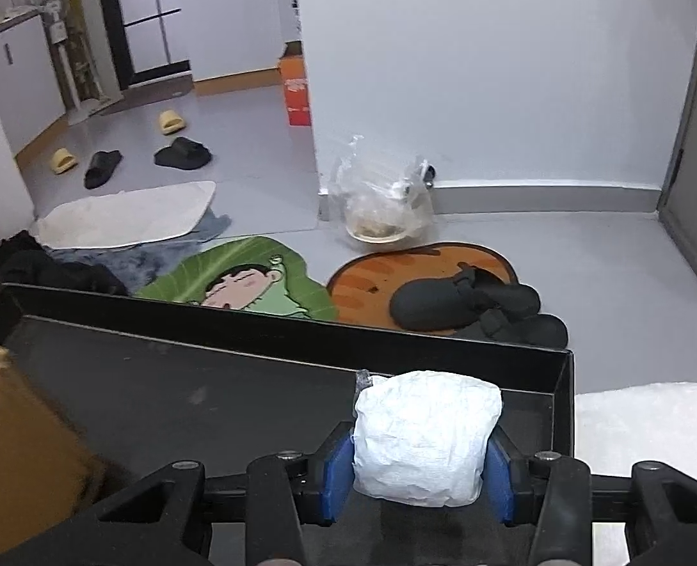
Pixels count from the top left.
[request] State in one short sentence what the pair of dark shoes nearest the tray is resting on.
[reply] The dark shoes are on the orange mat.
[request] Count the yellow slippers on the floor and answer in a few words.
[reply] Two yellow slippers.
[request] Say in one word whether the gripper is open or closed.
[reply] Closed
[request] Measured from the camera, is the surface at (432, 220) farther than the surface at (121, 194)? (Y/N)
[reply] N
[request] Of the orange mat seen at (369, 285) and the black tray seen at (228, 384), which lies nearer to the camera?
[reply] The black tray is nearer.
[request] The surface at (610, 378) and the white crinkled soft packet seen at (427, 439): which one is nearer to the camera?
[reply] The white crinkled soft packet seen at (427, 439), it seems.
[request] Is the surface at (493, 320) at less than 100 centimetres from the camera? (Y/N)
[reply] Y
